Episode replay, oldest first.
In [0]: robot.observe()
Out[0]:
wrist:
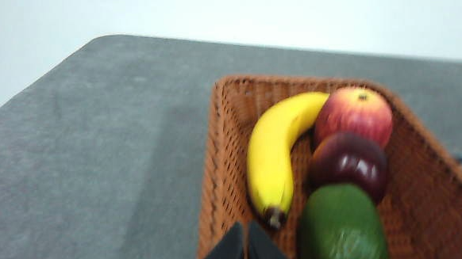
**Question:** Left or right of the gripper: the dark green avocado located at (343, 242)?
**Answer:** right

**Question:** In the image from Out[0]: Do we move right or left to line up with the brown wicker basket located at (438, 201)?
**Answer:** right

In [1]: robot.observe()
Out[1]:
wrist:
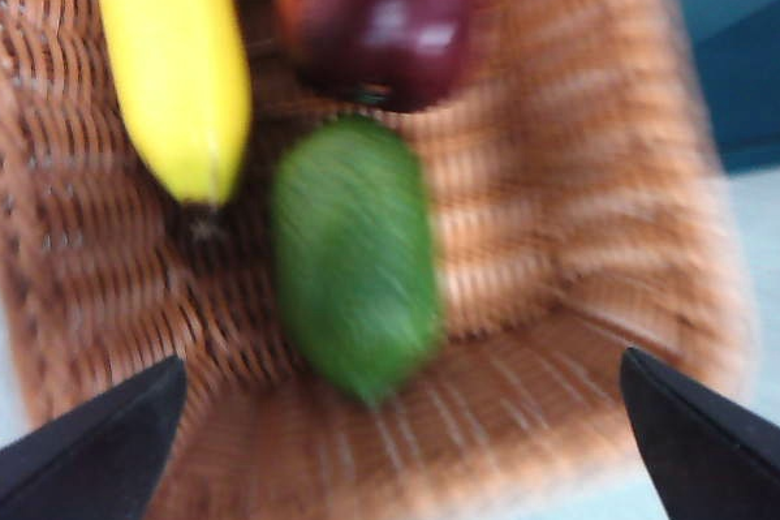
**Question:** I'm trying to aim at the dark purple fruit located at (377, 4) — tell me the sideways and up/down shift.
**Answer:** left by 0.9 cm, then up by 7.1 cm

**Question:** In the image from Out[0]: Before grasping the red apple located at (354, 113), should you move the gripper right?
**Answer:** yep

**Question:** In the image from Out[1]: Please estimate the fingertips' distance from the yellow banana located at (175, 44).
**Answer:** 11.7 cm

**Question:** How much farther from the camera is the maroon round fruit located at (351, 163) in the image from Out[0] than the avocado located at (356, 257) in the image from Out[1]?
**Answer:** 11.0 cm

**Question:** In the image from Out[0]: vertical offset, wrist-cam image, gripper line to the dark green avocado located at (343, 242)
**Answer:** down by 5.6 cm

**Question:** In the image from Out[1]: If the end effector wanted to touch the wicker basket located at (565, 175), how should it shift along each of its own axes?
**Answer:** right by 5.4 cm, then up by 1.6 cm, then forward by 9.3 cm

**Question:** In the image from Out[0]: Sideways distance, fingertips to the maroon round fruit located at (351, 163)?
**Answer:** right by 7.8 cm

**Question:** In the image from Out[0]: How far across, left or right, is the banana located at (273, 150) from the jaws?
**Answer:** right by 2.2 cm

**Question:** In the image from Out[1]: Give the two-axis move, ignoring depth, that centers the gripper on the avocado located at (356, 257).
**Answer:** left by 1.5 cm, then up by 0.6 cm

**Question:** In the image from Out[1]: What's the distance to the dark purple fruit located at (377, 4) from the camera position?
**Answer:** 16.4 cm

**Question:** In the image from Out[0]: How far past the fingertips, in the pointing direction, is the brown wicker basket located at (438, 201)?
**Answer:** 13.4 cm

